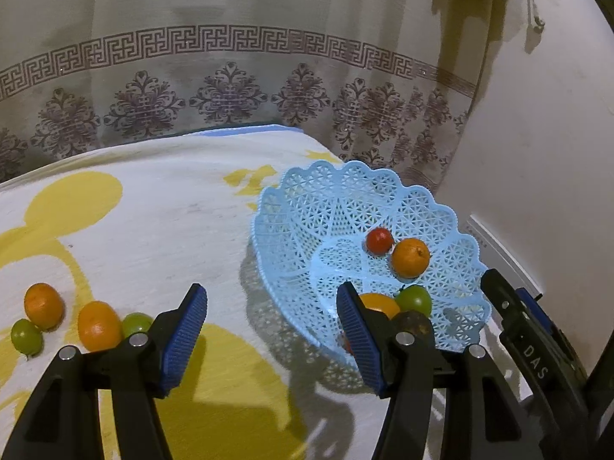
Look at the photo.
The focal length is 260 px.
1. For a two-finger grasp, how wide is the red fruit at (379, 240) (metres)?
0.029 metres.
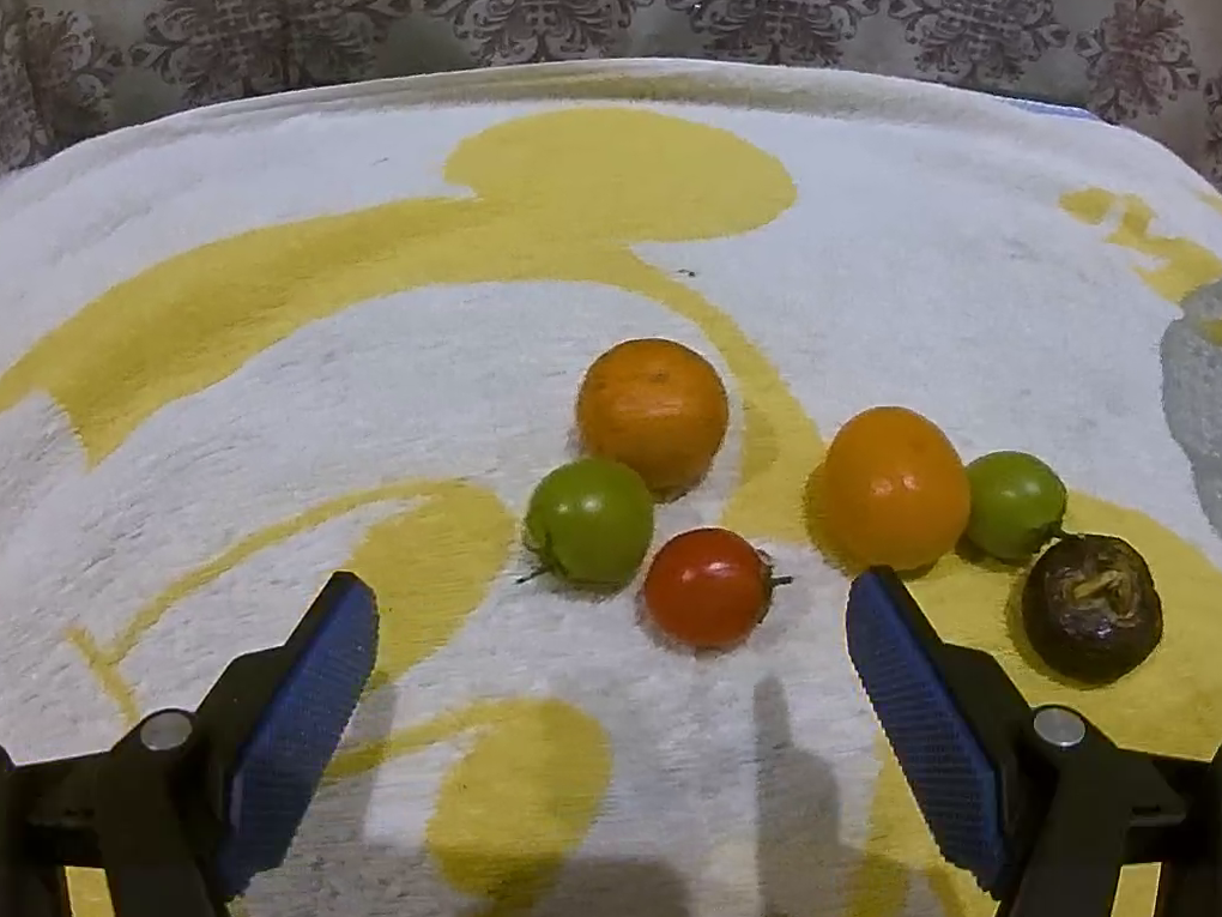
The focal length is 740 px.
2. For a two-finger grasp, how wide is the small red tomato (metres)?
0.028 metres.
